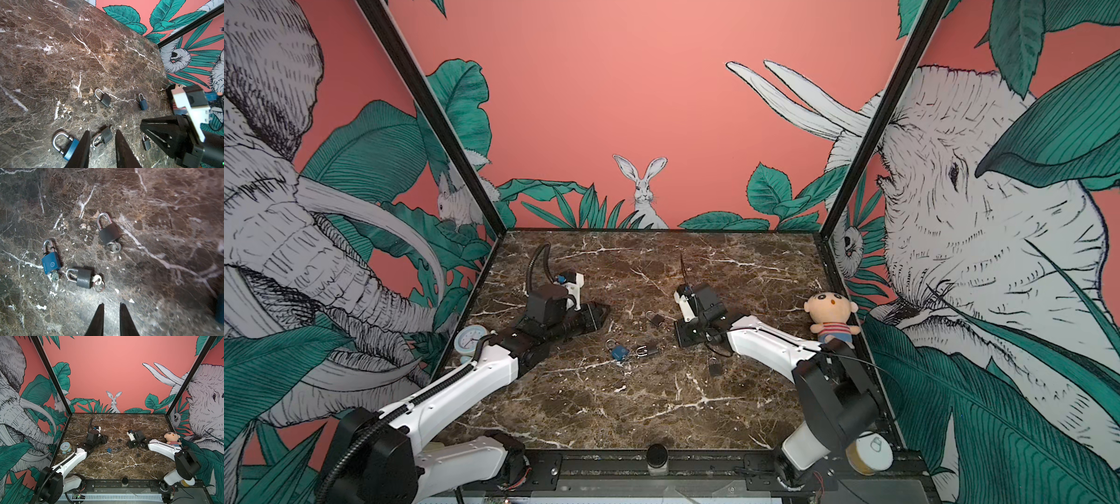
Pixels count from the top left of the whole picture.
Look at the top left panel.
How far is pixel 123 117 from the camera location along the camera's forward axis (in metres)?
0.33

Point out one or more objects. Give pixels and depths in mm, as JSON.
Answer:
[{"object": "grey padlock", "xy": [107, 135], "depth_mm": 254}]

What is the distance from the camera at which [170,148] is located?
0.22 meters

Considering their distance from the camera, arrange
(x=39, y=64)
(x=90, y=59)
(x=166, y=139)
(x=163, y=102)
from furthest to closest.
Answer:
(x=163, y=102)
(x=90, y=59)
(x=166, y=139)
(x=39, y=64)

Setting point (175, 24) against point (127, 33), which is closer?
point (127, 33)

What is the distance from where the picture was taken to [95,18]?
37.0 centimetres

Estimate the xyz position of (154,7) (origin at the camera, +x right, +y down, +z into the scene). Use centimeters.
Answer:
(21.8, -36.7, 50.3)

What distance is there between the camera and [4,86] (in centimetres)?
15.4

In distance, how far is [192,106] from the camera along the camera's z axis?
193mm

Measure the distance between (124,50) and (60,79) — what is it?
320mm

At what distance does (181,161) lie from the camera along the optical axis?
20.3cm

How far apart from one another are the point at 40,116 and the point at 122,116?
0.24 metres

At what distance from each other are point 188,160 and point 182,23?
28.63 inches

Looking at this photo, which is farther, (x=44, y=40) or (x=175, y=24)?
(x=175, y=24)

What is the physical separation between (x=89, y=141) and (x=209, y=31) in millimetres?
845

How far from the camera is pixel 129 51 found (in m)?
0.47

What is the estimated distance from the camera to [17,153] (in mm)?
147

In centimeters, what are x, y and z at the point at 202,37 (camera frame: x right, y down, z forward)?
(53.9, -26.1, 62.4)
